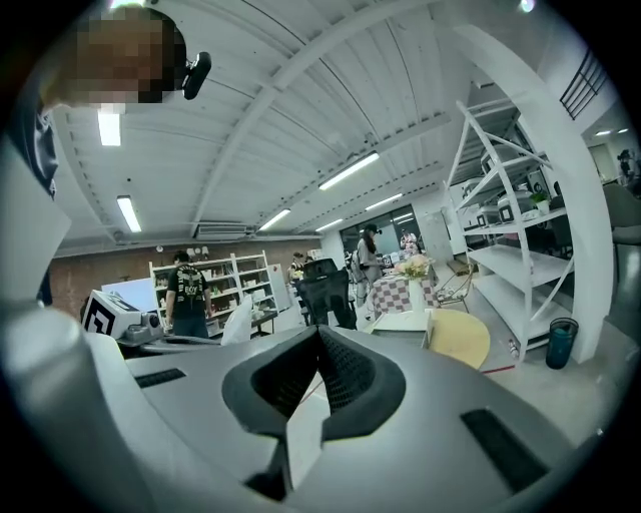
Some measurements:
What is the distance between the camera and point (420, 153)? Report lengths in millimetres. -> Roughly 2673 mm from the viewpoint.
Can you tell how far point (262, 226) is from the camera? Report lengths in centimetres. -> That's 400.4 cm.
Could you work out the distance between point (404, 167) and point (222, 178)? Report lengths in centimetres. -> I'd say 398.8 cm.
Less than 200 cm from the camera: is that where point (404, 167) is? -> no
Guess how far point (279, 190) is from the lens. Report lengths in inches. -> Its depth is about 124.0 in.
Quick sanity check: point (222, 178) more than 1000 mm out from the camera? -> yes
